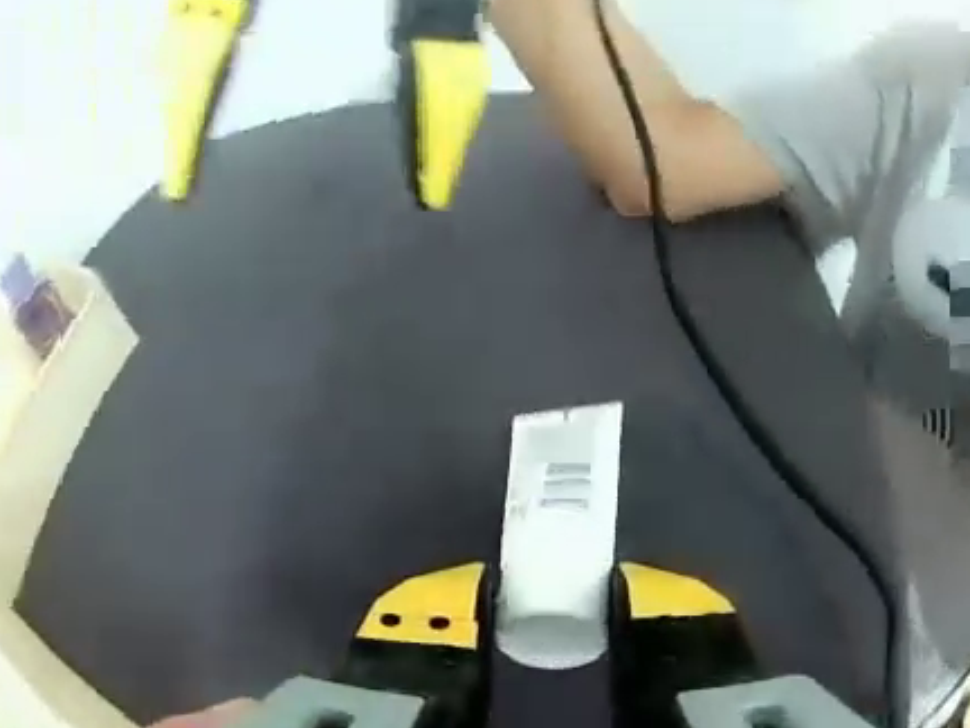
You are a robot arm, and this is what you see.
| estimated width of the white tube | 3 cm |
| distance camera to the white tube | 12 cm |
